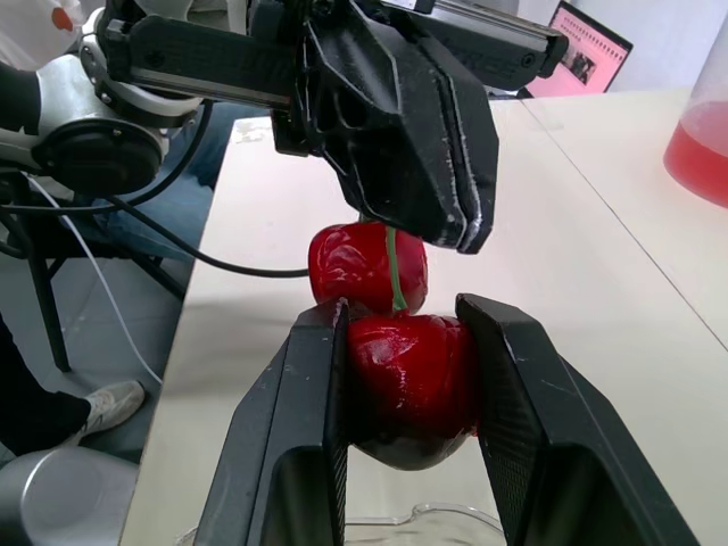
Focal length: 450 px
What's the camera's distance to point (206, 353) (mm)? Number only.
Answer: 315
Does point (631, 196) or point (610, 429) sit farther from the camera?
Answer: point (631, 196)
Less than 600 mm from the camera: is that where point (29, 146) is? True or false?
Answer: True.
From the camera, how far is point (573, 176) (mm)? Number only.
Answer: 468
